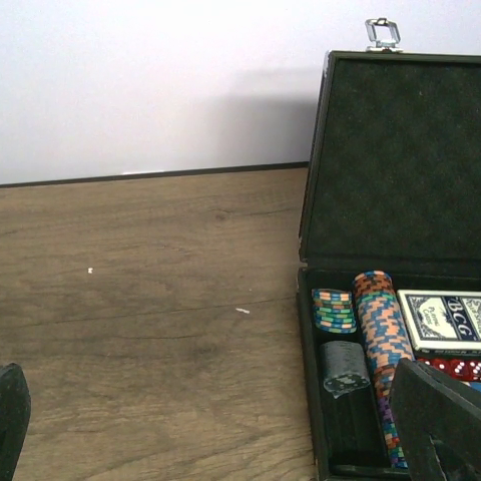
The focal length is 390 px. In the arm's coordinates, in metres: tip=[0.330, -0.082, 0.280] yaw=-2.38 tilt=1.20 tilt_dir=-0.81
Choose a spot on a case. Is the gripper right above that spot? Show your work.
Case: at (416, 185)
Spot straight below the gripper: below the picture
Error right in the picture ≈ 0.204 m
Error up in the picture ≈ 0.265 m
Picture right, in the arm's axes = (cos(yaw), sin(yaw)) = (cos(-2.38), sin(-2.38)) = (-0.724, -0.690)
Picture up, in the arm's axes = (-sin(yaw), cos(yaw)) = (0.690, -0.724)
Move = error right · picture right + error up · picture up = 0.204 · (-0.724, -0.690) + 0.265 · (0.690, -0.724) = (0.035, -0.333) m
Target = tip + move = (0.330, -0.082) + (0.035, -0.333) = (0.365, -0.415) m
Length of the move = √(0.035² + (-0.333)²) = 0.335 m
Lined up (within 0.02 m)? 0.335 ≥ 0.02, so no
